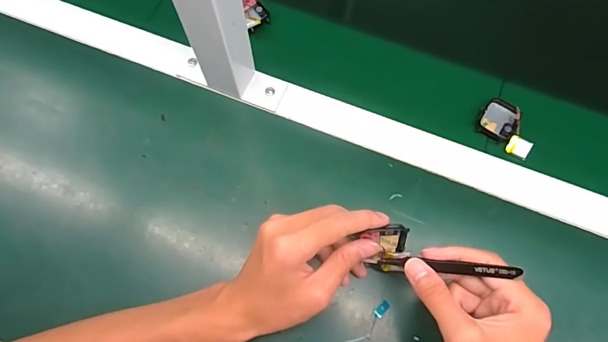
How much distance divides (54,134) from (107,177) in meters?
0.077

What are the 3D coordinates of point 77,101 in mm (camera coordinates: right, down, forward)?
(-246, -75, 432)

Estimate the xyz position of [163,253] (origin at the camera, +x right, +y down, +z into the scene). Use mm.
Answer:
(-135, 78, 380)

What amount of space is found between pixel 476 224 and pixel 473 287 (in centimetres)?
9.3

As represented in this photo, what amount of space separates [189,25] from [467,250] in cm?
29.0

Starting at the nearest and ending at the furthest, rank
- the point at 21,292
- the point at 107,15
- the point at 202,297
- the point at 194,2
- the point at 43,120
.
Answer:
the point at 194,2 < the point at 202,297 < the point at 21,292 < the point at 43,120 < the point at 107,15

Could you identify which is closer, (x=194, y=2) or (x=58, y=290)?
(x=194, y=2)

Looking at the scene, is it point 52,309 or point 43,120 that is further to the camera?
point 43,120

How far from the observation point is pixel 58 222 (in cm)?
38.2

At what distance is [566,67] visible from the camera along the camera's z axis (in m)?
0.743

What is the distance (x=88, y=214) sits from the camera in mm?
388

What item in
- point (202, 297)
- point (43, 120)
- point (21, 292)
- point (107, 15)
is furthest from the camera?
point (107, 15)

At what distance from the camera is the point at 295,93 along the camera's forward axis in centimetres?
43.9

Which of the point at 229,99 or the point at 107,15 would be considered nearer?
the point at 229,99

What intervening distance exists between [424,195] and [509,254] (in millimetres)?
96

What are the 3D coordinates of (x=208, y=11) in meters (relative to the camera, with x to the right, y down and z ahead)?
(-0.073, -0.122, 0.304)

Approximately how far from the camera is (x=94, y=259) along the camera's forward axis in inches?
14.80

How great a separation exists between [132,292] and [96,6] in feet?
1.366

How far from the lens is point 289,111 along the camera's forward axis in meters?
0.428

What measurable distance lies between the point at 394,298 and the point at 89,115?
14.42 inches

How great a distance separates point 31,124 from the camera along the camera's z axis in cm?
41.9

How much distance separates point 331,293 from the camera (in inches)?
12.11

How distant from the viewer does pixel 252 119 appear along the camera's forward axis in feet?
1.352
